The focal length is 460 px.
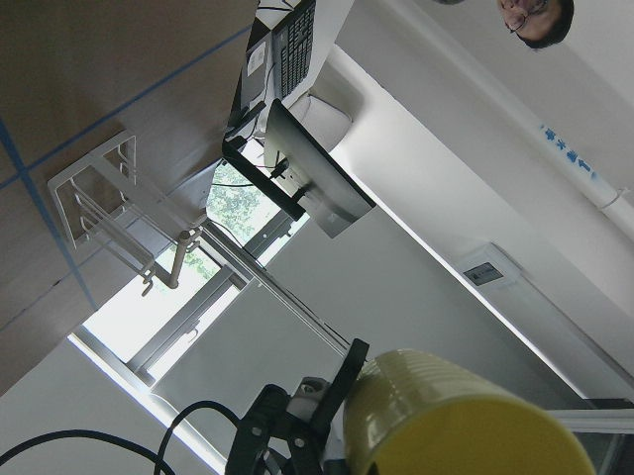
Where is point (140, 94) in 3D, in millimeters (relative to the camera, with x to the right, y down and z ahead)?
(-233, -192, 606)

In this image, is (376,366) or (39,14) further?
(39,14)

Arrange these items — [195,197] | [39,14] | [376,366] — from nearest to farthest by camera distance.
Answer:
[376,366] → [39,14] → [195,197]

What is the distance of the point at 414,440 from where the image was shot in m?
0.220

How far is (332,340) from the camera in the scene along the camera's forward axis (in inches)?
54.35

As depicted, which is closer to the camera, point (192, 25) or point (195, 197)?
point (192, 25)

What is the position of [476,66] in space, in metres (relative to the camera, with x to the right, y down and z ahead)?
(0.792, -0.862, 2.285)

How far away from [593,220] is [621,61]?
2.533 feet

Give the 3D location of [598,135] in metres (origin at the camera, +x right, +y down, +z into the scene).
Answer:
(1.515, -0.566, 2.472)

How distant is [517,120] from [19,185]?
7.438 ft

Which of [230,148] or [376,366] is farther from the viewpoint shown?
[230,148]

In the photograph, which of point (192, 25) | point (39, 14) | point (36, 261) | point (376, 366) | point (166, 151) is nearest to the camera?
point (376, 366)

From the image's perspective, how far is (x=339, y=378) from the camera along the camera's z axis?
0.207 m

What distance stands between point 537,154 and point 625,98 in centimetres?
50.3

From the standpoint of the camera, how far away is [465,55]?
7.499ft

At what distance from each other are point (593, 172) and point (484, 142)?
1.825ft

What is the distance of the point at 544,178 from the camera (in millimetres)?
2337

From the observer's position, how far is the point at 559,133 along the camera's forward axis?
2.567m

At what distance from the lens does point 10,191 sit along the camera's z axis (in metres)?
0.534

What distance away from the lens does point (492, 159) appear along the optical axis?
2.298 meters

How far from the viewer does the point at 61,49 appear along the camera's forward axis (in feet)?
1.432

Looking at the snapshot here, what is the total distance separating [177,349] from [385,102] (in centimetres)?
173.3

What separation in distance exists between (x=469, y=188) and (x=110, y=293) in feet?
5.915
